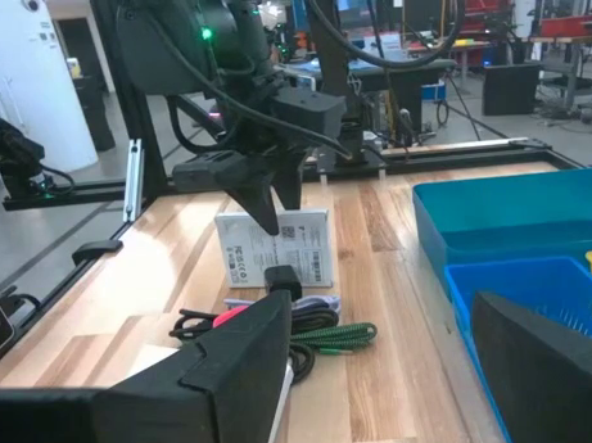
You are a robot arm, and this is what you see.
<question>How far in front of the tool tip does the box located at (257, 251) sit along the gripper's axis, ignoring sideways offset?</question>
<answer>I'd say 31.5 centimetres.</answer>
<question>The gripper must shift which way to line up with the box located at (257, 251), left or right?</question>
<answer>Left for the box located at (257, 251).</answer>
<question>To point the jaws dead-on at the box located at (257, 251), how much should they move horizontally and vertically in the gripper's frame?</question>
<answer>Move the gripper 10.4 centimetres to the left and 11.7 centimetres down.</answer>
